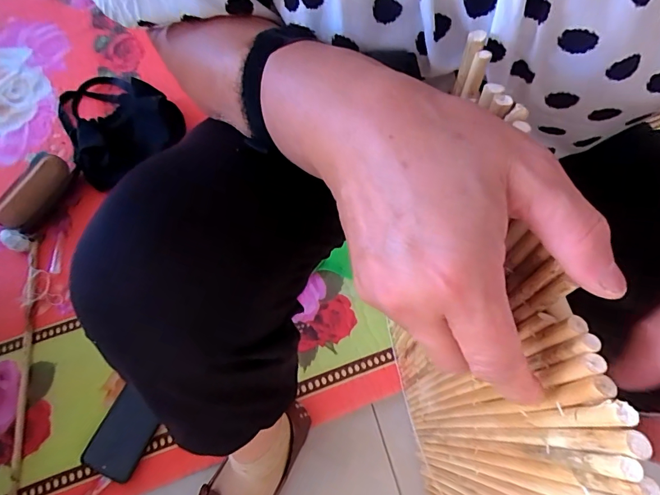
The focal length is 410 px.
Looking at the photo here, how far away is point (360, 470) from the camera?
0.562 metres

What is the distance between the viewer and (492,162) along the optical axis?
5.58 inches

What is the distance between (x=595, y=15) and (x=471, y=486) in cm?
33.3

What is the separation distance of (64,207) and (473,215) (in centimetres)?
77.5

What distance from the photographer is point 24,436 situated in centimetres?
55.0

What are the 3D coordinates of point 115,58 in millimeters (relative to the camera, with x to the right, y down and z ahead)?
(-514, -454, 984)

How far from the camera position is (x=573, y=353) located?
15.9cm

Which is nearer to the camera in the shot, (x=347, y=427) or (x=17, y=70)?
(x=347, y=427)

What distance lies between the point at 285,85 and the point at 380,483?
54.5cm

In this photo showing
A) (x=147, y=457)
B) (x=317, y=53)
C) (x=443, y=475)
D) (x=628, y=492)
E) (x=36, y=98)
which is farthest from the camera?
(x=36, y=98)

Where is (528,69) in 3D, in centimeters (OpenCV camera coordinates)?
(10.5, -9.4, 21.7)

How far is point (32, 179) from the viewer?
0.700 metres

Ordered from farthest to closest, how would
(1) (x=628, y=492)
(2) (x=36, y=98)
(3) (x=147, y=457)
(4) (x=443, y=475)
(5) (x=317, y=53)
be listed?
1. (2) (x=36, y=98)
2. (3) (x=147, y=457)
3. (4) (x=443, y=475)
4. (5) (x=317, y=53)
5. (1) (x=628, y=492)

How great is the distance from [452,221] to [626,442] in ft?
0.301

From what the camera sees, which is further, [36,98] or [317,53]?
[36,98]

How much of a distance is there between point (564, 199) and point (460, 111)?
1.86 inches

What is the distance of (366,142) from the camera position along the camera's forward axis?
15.8 centimetres

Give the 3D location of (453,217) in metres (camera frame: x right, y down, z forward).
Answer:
(0.042, -0.010, 0.140)

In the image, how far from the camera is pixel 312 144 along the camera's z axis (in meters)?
0.183

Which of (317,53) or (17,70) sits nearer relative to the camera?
(317,53)

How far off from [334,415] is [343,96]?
20.17 inches

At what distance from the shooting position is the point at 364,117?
0.521 feet

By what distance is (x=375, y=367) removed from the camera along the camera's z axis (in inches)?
24.12
